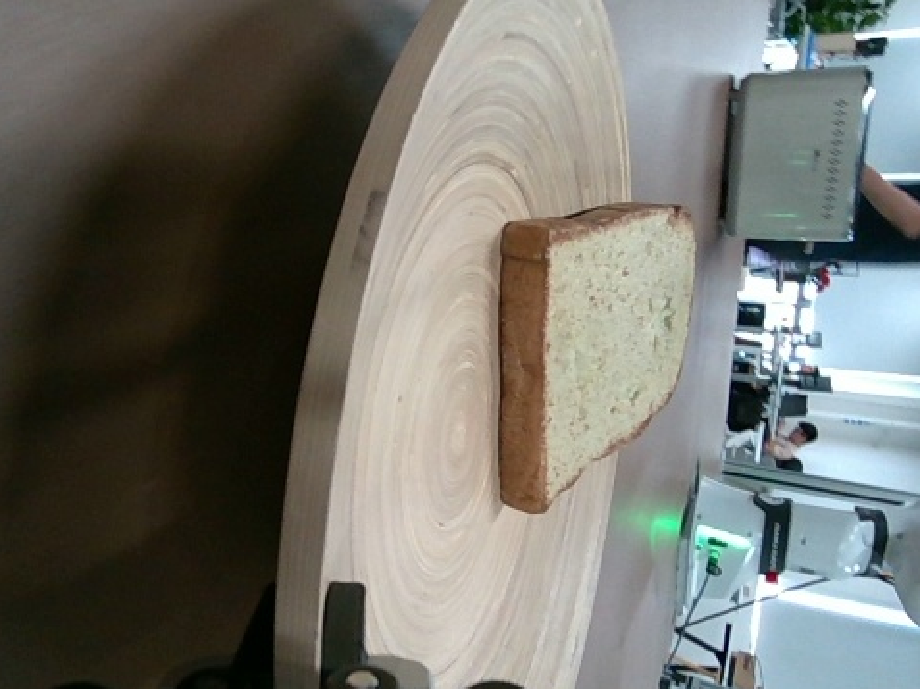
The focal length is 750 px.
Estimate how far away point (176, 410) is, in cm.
16.9
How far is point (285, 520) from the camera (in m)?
0.121
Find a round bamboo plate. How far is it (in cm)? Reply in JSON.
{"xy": [499, 120], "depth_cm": 22.7}
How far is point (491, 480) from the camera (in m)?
0.288
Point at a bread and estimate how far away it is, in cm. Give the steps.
Position in the image: (597, 283)
Opposite edges: (596, 208), (596, 459)
Apparent size = 459 - 208 = 251 px
Real size ≈ 10.5 cm
Distance from the camera = focal length * real size / apparent size = 750 * 10.5 / 251 = 31.4 cm
